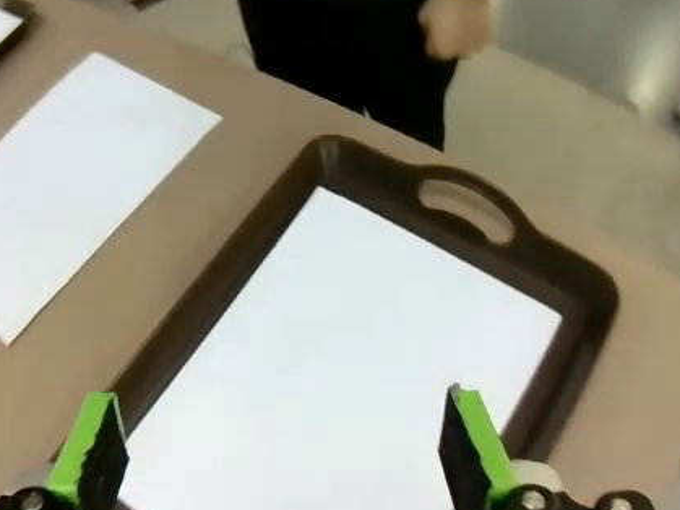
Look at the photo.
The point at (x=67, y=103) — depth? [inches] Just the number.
22.8
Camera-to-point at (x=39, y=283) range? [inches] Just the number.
18.9
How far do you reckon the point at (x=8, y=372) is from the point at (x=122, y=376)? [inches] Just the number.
5.1
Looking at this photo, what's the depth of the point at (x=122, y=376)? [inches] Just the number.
16.0
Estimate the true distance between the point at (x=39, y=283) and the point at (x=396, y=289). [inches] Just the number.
12.4
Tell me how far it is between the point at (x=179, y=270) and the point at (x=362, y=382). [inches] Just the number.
7.1
